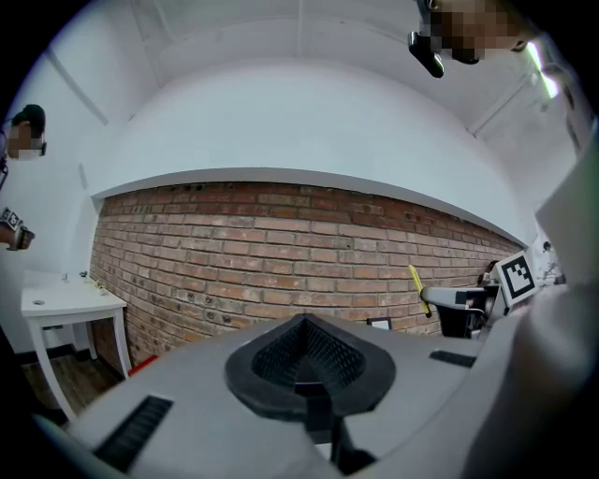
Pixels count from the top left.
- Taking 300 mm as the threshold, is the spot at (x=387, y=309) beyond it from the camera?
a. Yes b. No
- a.
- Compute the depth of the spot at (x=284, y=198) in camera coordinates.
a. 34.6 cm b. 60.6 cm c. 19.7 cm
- b.
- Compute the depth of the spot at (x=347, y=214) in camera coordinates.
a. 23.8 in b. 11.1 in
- a.
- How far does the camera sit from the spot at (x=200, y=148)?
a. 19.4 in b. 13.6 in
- a.
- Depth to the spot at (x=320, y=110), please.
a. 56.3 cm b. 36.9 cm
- a.
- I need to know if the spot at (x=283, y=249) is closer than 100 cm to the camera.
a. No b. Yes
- b.
